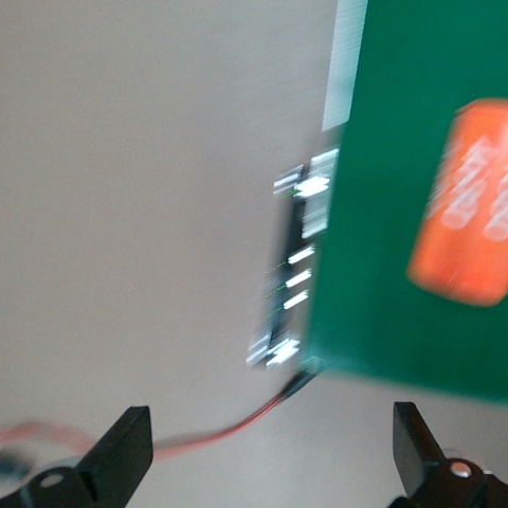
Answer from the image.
Operator: What's the tool-frame vertical offset between the gripper's line and the orange cylinder (inches)?
Robot: up: 3 in
Operator: Left/right offset of the orange cylinder with respect to the end effector (inches)?
Robot: right: 4 in
Operator: How far in front of the end effector tip, along its axis, is the orange cylinder (inches)?
Robot: about 2 in
